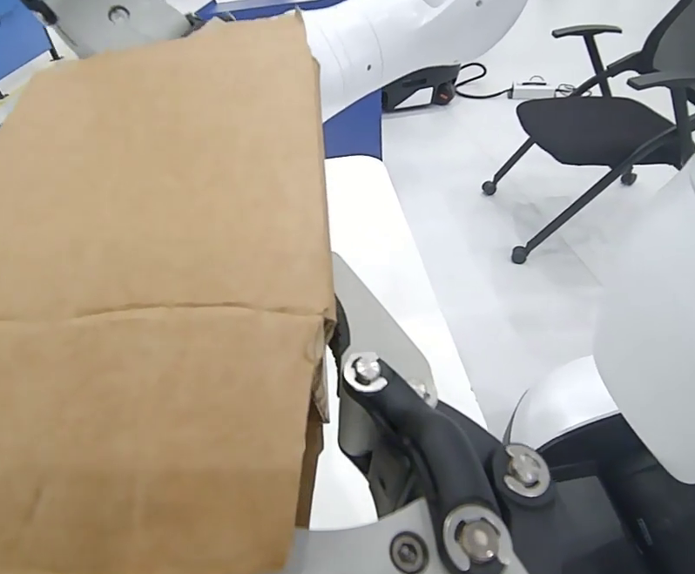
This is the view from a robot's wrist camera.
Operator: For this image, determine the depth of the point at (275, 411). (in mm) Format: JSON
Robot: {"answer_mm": 62}
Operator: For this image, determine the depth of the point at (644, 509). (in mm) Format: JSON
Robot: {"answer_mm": 699}
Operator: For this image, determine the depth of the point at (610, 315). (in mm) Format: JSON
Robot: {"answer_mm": 363}
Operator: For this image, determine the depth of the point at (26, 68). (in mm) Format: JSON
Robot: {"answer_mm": 3775}
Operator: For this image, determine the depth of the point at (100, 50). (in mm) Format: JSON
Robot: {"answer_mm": 158}
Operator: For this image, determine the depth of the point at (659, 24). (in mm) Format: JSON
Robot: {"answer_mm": 1320}
